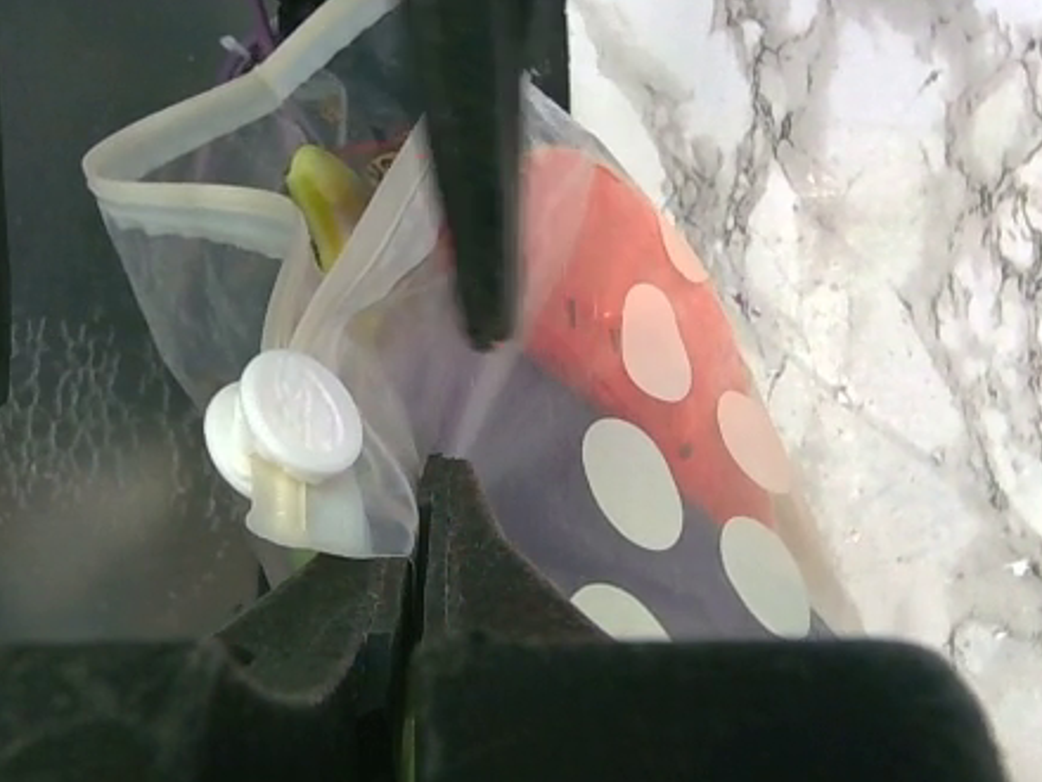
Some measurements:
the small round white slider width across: 1.7 cm.
